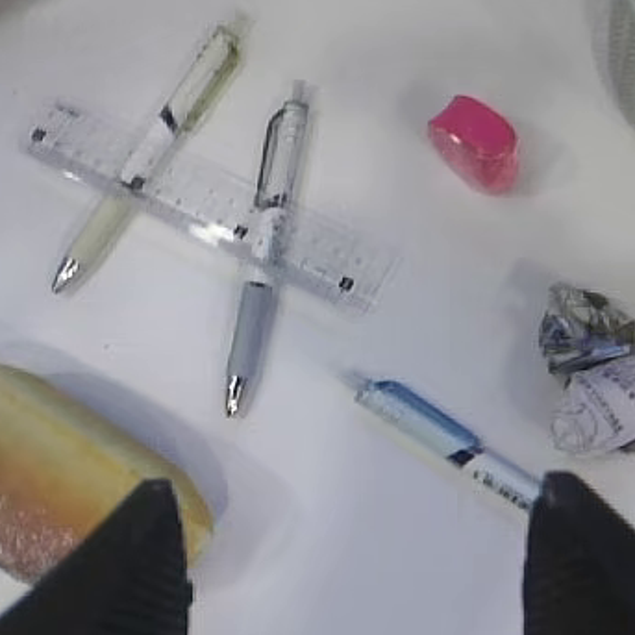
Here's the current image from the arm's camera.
### If the end effector travels 100 millimeters straight along where it's pointed, does it stop short of the bread?
yes

### What forward advance puts the fingertips level with the pink sharpener?
247 millimeters

### Where does the pink sharpener sit laterally compared with the fingertips?
right: 52 millimeters

### Is the pen at pixel (x=289, y=123) on the gripper's line, within 40 millimeters?
yes

### How far forward until the jaws are level with the pen at pixel (x=289, y=123)?
287 millimeters

### is the bread left of the jaws
yes

